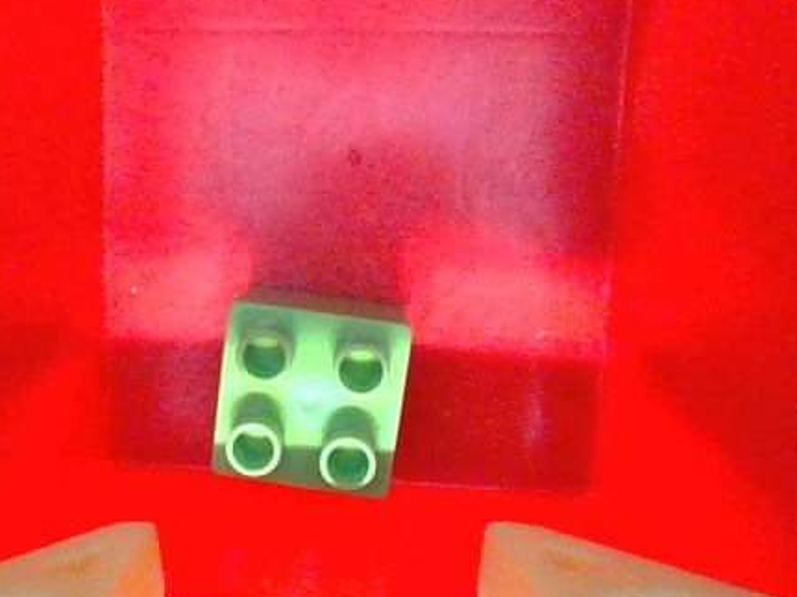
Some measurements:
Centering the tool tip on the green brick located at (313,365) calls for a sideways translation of 0.001 m left.
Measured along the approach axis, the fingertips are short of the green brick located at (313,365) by 0.035 m.
